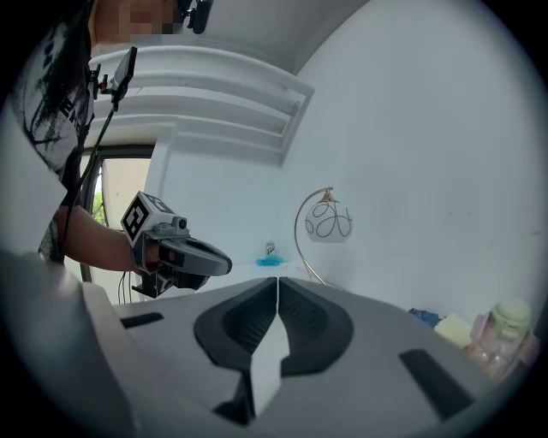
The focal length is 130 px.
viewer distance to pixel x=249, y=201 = 34.6 in.
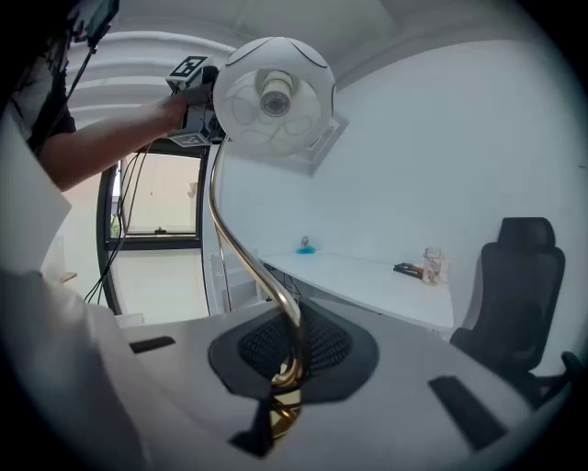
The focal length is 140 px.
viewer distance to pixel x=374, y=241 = 35.1 in.
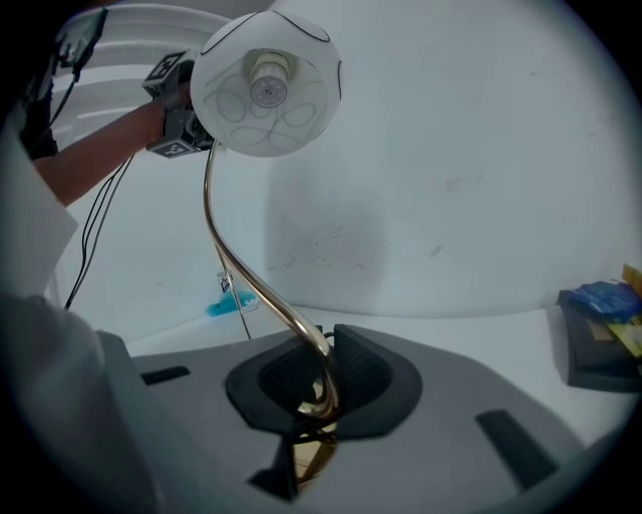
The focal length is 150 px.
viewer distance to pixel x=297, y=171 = 12.7 in.
